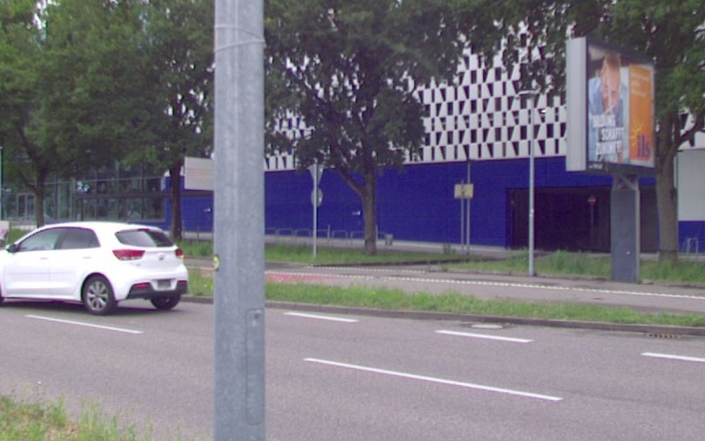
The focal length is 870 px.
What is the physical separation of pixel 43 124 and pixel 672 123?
95.5 feet

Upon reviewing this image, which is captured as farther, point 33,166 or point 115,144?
point 33,166

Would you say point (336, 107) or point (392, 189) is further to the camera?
point (392, 189)

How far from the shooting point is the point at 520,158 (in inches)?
1717

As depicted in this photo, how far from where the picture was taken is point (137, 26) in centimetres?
3896

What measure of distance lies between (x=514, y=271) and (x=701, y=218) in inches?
483

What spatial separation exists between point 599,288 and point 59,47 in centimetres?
2695

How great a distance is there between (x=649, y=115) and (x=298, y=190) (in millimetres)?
33418

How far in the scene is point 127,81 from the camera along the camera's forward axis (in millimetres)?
38656

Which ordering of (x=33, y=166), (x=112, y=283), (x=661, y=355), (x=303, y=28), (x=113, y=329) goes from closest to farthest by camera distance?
(x=661, y=355) → (x=113, y=329) → (x=112, y=283) → (x=303, y=28) → (x=33, y=166)

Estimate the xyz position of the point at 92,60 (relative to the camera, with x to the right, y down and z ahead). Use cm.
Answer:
(-1068, -639, 3541)

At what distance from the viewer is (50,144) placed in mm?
44203

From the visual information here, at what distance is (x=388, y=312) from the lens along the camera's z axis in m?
14.4

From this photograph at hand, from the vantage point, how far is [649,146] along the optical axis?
21.0 meters

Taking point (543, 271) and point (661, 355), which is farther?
point (543, 271)

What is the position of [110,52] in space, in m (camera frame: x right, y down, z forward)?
(-9.99, -6.71, 35.50)

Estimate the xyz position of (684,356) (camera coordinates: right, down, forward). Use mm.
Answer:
(3845, 1526, 10132)

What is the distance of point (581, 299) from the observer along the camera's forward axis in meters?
16.8

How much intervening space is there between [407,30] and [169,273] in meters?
17.3

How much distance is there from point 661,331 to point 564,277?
29.1 feet

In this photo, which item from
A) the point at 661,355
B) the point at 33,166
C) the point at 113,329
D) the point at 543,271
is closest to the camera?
the point at 661,355

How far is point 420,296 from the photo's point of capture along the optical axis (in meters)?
16.7

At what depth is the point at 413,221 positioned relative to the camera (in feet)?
156
